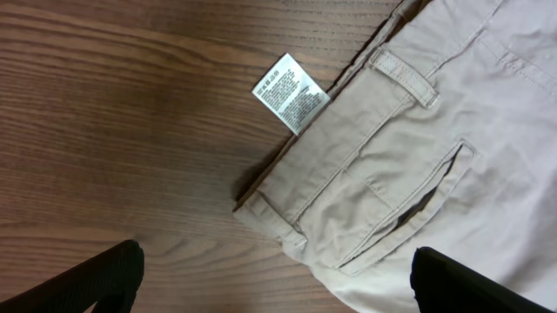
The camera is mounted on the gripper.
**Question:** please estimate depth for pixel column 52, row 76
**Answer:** Approx. 191 mm.

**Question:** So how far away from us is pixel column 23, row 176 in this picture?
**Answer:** Approx. 216 mm.

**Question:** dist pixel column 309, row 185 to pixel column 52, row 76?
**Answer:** Approx. 200 mm.

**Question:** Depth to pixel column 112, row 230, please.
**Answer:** Approx. 238 mm.

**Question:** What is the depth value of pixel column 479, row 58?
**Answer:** Approx. 202 mm.

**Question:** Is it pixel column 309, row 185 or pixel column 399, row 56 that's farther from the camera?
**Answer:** Pixel column 309, row 185.

